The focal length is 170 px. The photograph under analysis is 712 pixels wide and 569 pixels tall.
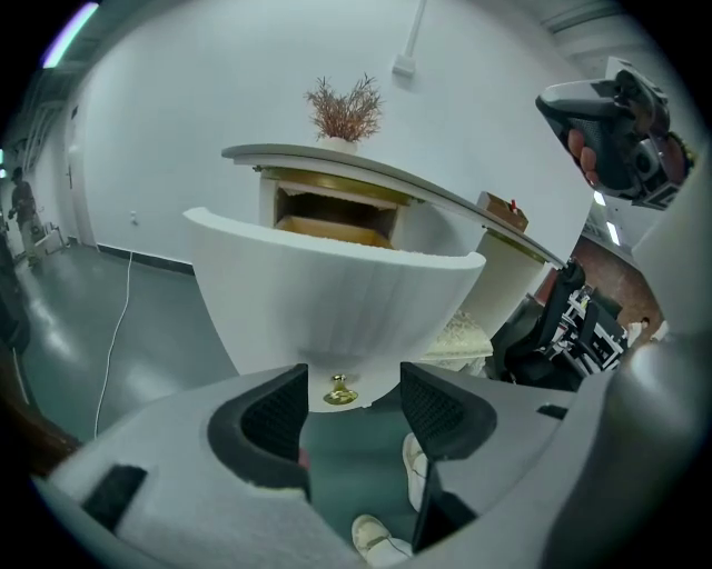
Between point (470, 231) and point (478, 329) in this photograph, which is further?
point (470, 231)

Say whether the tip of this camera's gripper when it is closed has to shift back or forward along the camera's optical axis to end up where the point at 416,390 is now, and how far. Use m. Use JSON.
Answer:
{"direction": "back", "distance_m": 0.037}

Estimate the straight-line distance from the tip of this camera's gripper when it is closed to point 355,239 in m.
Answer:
0.327

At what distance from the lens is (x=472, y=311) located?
0.581 m

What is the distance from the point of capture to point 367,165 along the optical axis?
18.1 cm

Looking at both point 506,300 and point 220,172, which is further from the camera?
point 220,172

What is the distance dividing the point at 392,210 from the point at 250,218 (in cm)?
80.9

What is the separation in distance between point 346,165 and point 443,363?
53.5 centimetres

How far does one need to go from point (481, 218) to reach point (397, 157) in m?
0.580

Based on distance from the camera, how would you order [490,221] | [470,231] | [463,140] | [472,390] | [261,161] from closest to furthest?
[472,390] < [261,161] < [490,221] < [463,140] < [470,231]

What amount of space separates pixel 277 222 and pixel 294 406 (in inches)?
13.07

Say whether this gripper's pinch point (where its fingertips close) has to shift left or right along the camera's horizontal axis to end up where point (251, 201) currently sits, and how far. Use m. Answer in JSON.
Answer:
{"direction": "left", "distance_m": 0.548}

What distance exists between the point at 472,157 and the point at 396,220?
30.41 inches

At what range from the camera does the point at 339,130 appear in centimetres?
35.7

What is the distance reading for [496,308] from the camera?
558 millimetres

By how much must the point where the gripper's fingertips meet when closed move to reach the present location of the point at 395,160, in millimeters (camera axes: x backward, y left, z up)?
(-559, -178, 623)

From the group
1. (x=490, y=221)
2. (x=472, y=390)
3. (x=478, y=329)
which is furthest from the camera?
(x=478, y=329)

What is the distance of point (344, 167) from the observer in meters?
0.188

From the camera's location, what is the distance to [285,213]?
349mm

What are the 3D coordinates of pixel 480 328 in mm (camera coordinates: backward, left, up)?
(-492, -431, -160)

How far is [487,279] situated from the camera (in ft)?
1.820

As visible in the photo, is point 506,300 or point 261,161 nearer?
point 261,161

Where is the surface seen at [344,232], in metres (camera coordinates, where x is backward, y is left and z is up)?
(-0.391, 0.027, 0.119)

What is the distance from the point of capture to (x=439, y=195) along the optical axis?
25.1 cm

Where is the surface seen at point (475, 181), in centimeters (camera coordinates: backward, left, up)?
(-69.8, -63.8, 53.7)

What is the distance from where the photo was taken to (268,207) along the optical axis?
291mm

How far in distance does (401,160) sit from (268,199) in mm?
680
